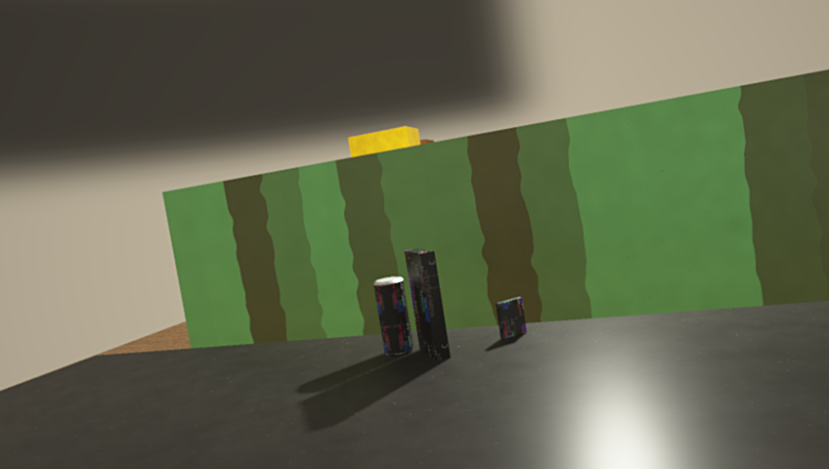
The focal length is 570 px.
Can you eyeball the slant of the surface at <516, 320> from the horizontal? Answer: 90 degrees
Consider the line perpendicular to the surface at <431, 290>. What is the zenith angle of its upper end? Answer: 89 degrees
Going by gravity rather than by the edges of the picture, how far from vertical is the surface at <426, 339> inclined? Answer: 0 degrees
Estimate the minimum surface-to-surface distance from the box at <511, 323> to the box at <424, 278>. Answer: 0.111 m
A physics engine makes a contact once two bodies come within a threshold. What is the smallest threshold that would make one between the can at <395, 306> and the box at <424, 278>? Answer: 0.010 m
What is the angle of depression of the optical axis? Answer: 4 degrees
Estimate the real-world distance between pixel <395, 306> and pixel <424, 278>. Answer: 0.100 m
